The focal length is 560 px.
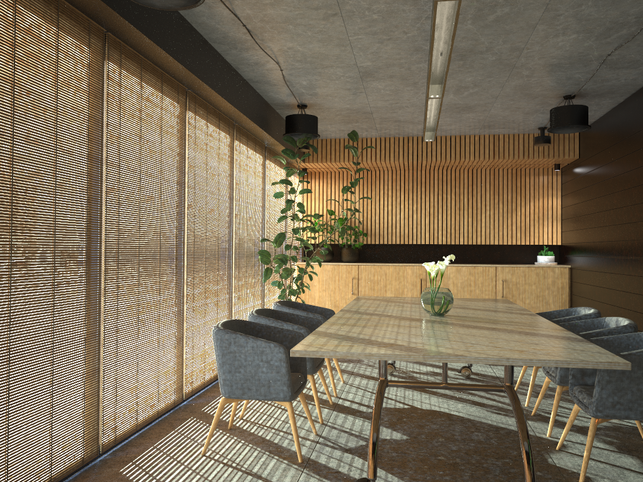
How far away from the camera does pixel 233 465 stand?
3875 mm

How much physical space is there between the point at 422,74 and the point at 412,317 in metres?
2.94

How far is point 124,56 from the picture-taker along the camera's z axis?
4270 mm

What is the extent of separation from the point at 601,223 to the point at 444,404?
14.2 feet

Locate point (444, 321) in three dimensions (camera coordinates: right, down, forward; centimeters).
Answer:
(100, 66, 453)

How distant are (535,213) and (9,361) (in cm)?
937

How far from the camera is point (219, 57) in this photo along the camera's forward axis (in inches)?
222

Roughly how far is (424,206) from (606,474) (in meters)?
7.32

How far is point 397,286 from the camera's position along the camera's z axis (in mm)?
10185

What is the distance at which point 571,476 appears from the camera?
3.72 metres

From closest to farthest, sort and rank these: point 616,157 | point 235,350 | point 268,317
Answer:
point 235,350 < point 268,317 < point 616,157

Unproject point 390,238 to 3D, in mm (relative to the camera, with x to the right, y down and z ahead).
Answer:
(1336, -43, 10824)

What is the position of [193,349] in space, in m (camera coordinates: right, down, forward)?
(-1.29, 1.10, 5.61)

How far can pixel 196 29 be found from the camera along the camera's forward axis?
503 centimetres

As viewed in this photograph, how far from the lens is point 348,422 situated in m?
4.88

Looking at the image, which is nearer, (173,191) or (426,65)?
(173,191)

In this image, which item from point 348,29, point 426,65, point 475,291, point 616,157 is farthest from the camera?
point 475,291

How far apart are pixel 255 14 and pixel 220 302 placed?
3187 millimetres

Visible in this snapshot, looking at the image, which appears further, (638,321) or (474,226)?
(474,226)

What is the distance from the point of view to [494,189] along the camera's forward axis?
10575 mm

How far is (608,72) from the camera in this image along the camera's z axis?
6.16 meters

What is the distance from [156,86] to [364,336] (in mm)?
2812

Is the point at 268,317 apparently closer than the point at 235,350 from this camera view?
No
